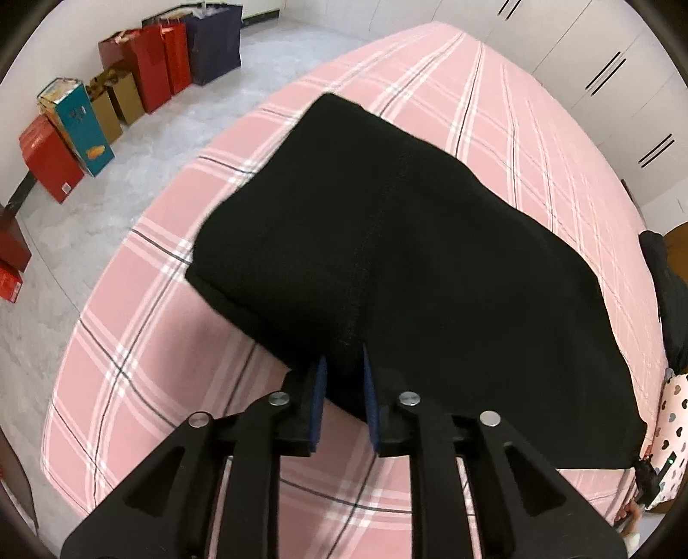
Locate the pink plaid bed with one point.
(150, 366)
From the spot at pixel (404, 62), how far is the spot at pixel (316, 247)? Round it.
37 centimeters
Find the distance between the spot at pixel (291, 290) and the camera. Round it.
14 centimeters
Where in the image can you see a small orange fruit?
not found
